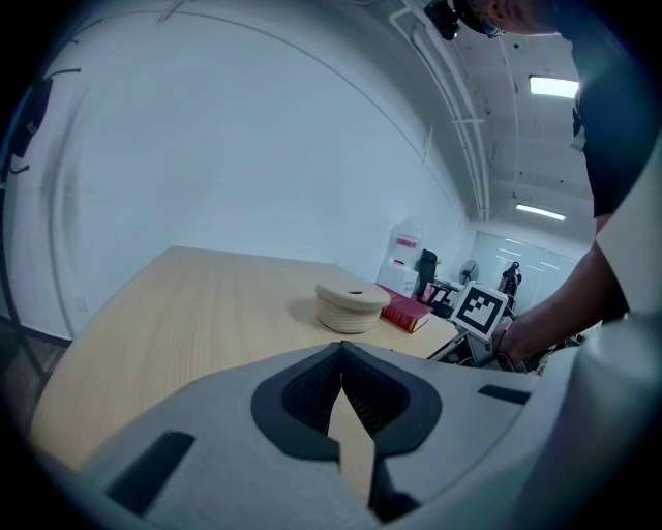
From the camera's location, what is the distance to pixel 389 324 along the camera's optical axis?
0.43 m

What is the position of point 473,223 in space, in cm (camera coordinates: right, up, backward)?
(374.6, 113.2, -333.3)

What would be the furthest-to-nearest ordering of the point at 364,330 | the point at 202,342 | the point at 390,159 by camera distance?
1. the point at 390,159
2. the point at 364,330
3. the point at 202,342

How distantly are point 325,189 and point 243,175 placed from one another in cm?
49.3

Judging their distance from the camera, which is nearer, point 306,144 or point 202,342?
point 202,342

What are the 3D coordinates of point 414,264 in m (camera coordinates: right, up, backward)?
(1.079, 0.005, -1.984)

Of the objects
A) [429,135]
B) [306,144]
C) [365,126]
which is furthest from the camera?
[429,135]

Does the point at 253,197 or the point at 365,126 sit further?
the point at 365,126

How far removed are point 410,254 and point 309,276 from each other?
3.604 ft

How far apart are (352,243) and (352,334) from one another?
939 mm

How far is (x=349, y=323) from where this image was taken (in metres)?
0.33

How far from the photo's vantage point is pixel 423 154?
1.48 m

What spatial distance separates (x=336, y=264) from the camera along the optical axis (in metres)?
1.19

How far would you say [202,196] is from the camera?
0.57 m

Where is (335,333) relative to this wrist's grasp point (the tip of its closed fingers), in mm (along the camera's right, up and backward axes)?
(-6, -101, -221)

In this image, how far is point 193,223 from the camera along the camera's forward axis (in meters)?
0.58

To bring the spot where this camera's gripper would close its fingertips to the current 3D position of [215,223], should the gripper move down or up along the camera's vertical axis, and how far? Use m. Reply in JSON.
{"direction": "up", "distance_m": 0.259}

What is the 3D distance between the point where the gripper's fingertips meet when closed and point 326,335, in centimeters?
22.9

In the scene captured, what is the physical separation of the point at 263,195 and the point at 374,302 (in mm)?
767

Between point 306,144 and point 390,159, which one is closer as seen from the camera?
point 306,144

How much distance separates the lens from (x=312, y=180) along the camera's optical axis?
877 millimetres

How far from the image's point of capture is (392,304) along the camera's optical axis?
474 mm

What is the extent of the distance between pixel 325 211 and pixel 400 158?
1.00 meters

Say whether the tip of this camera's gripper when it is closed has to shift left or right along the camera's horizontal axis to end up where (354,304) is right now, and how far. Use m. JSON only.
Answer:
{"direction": "right", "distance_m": 0.033}

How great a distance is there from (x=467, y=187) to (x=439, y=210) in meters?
1.78

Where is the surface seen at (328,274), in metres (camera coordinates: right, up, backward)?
(-0.033, -0.052, -0.808)

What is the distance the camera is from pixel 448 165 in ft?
6.34
